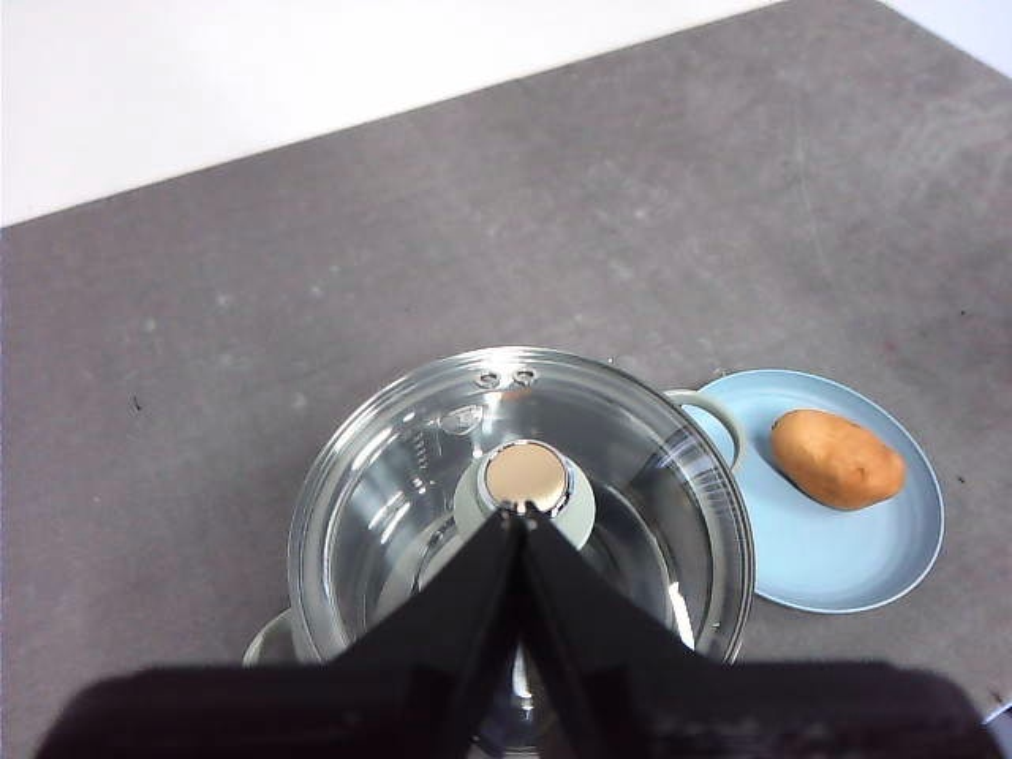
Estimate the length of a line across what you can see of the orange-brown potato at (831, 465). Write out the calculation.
True span ≈ 6.1 cm
Edges: (814, 497), (855, 424)
Span in the image = √((855 − 814)² + (497 − 424)²) = 84 px
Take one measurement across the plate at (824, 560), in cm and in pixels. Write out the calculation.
True span ≈ 19.4 cm
Edges: (803, 373), (867, 609)
Span in the image = √((867 − 803)² + (609 − 373)²) = 245 px
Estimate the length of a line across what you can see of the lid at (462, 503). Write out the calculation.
True span ≈ 24.2 cm
Edges: (298, 503), (740, 503)
Span in the image = 740 − 298 = 442 px
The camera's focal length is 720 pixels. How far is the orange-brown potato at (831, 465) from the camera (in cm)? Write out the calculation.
Distance from the camera = focal length × true span ÷ span in the image = 720 × 6.1 ÷ 84 = 52.3 cm
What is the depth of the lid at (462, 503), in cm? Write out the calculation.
Distance from the camera = focal length × true span ÷ span in the image = 720 × 24.2 ÷ 442 = 39.4 cm
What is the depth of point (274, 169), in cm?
77.1
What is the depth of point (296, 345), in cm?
62.9
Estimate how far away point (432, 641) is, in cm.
8.3
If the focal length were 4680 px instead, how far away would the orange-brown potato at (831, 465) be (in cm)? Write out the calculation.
Distance from the camera = focal length × true span ÷ span in the image = 4680 × 6.1 ÷ 84 = 339.9 cm
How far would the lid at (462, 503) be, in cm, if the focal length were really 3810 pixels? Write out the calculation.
Distance from the camera = focal length × true span ÷ span in the image = 3810 × 24.2 ÷ 442 = 208.6 cm
